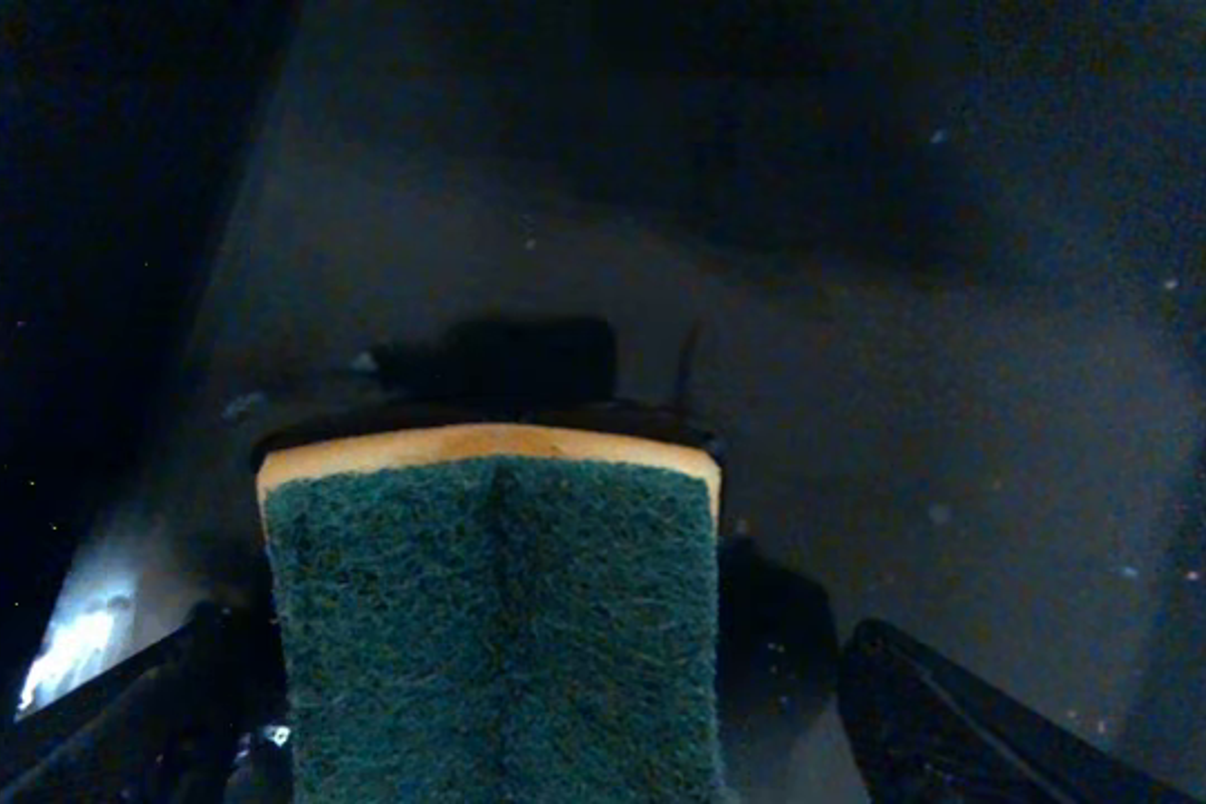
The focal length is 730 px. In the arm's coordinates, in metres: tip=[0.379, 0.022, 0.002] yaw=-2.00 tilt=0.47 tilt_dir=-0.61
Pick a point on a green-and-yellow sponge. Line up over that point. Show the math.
Green-and-yellow sponge: pixel (494, 615)
Going straight down, the gripper lands at: (539, 669)
Offset right in the picture: about -0.007 m
Offset up in the picture: about 0.010 m
Picture right, in the arm's axes = (cos(yaw), sin(yaw)) = (cos(-2.00), sin(-2.00)) = (-0.416, -0.909)
Picture up, in the arm's axes = (-sin(yaw), cos(yaw)) = (0.909, -0.416)
Move = offset right * picture right + offset up * picture up = -0.007 * (-0.416, -0.909) + 0.010 * (0.909, -0.416) = (0.012, 0.002) m
New position = tip + move = (0.379, 0.022) + (0.012, 0.002) = (0.391, 0.024) m
Distance to move = sqrt(0.012^2 + 0.002^2) = 0.012 m
Lined up before the move (within 0.02 m)? 0.012 < 0.02, so yes
